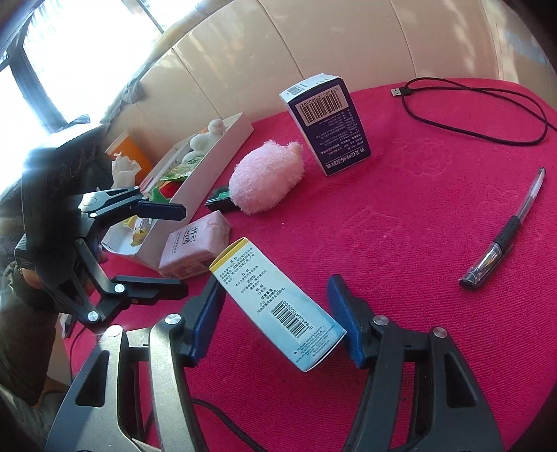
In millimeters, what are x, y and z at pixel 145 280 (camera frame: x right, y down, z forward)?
(-87, 35, 122)

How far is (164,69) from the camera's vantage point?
1.046 ft

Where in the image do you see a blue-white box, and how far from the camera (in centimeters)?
(278, 306), 8.6 centimeters

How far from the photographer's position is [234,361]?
0.121 metres

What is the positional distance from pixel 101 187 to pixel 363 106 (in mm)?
742

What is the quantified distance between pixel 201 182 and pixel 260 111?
20.9cm

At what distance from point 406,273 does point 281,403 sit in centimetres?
10.4

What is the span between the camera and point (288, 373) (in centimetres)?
10.2

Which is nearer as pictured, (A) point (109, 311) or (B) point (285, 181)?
(A) point (109, 311)

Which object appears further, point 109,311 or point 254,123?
point 254,123

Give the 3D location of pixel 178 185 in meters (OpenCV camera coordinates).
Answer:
(-0.135, -0.058, 0.274)

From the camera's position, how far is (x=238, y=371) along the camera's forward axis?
0.114 metres

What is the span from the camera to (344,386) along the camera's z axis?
84 millimetres

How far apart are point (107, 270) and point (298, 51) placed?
0.547 metres

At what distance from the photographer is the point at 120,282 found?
0.365 ft

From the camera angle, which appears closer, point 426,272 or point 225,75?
point 426,272

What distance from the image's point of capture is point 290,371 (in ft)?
0.337

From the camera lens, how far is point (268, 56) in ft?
0.926
